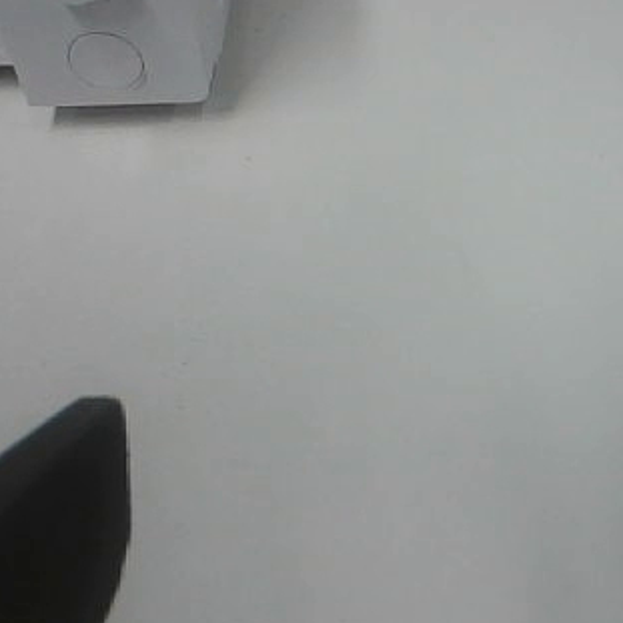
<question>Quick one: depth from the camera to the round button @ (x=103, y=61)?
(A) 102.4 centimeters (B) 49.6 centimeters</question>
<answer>B</answer>
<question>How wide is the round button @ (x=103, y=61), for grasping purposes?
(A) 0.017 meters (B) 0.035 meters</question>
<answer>B</answer>
